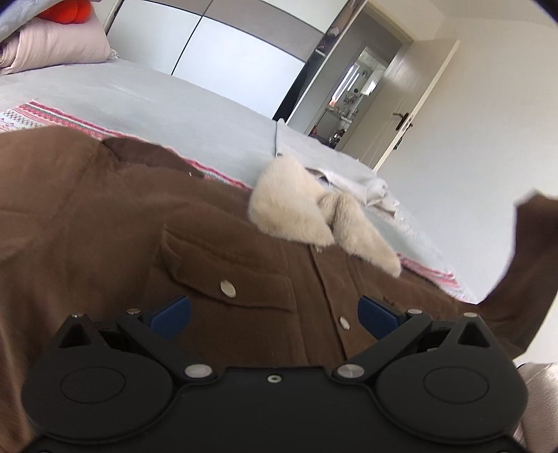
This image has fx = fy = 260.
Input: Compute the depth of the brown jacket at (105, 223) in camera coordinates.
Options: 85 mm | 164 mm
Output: 164 mm
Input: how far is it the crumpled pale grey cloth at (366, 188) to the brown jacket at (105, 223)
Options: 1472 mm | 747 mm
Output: 747 mm
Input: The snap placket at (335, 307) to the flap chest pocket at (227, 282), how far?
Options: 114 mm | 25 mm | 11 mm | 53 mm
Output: 114 mm
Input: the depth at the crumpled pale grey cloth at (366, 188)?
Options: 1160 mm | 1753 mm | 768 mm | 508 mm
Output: 768 mm
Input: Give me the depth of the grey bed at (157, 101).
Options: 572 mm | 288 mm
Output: 572 mm
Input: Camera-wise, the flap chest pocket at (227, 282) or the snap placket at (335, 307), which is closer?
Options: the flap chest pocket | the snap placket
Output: the flap chest pocket
